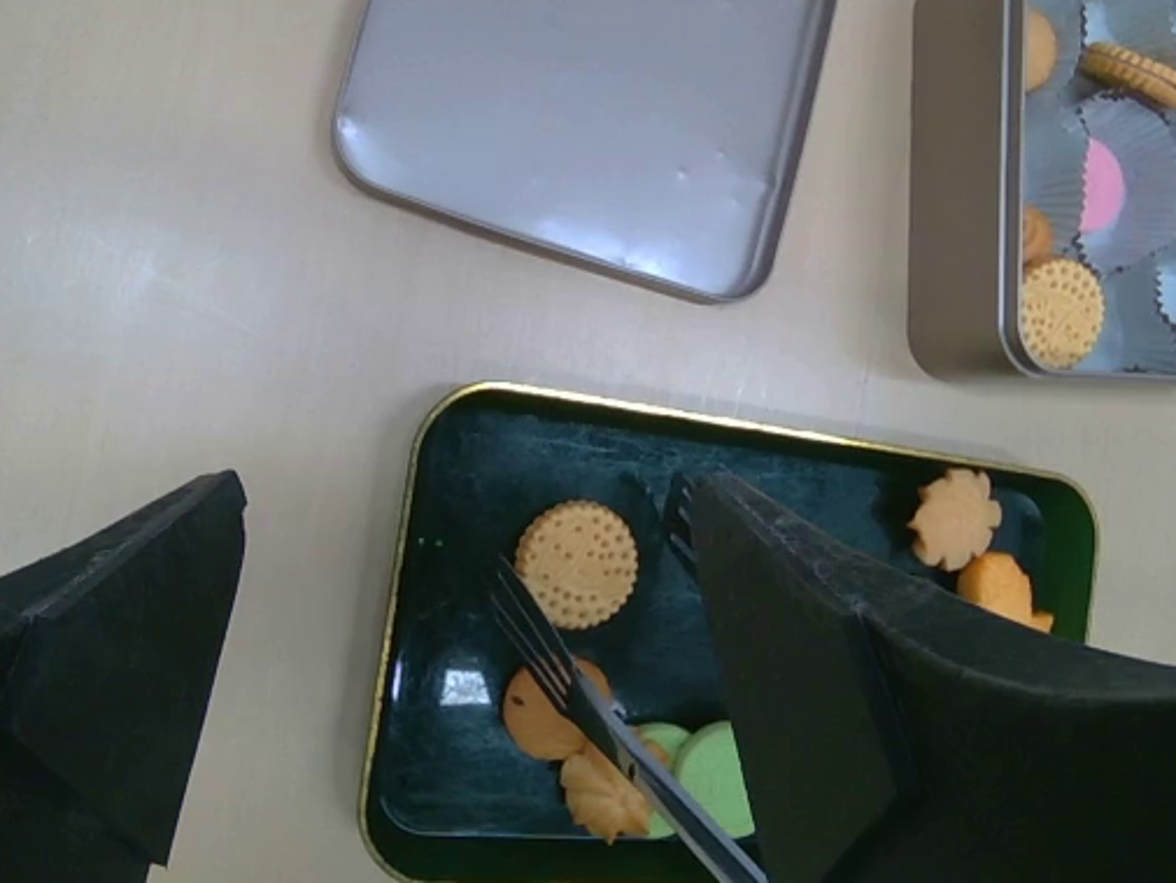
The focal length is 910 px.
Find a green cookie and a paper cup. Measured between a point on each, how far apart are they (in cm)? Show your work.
Green cookie: pixel (706, 765), depth ≈ 34.9 cm
Paper cup: pixel (1151, 222), depth ≈ 41.4 cm
Difference across the image ≈ 31.2 cm
Depth difference = 41.4 − 34.9 = 6.5 cm
Total distance = √(difference across the image² + depth difference²) = √(31.2² + 6.5²) = 31.9 cm
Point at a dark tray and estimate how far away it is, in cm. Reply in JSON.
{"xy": [457, 809], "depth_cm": 34.3}
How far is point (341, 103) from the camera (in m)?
0.333
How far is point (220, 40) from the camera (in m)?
0.323
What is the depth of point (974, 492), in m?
0.386
